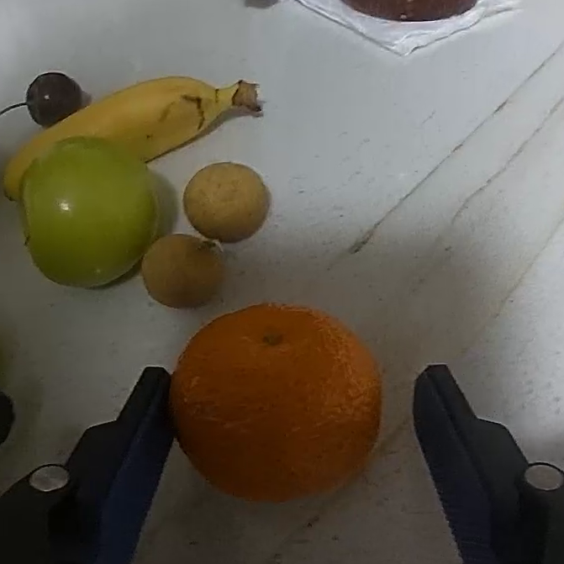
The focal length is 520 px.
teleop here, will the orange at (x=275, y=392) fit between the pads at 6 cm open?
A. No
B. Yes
B
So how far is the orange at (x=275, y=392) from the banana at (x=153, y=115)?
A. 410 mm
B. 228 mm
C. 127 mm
C
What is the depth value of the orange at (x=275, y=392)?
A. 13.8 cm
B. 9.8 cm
B
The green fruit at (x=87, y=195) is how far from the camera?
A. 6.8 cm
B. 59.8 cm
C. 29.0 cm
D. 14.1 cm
D
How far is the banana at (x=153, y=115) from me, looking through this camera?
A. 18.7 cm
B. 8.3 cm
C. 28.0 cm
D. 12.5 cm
A
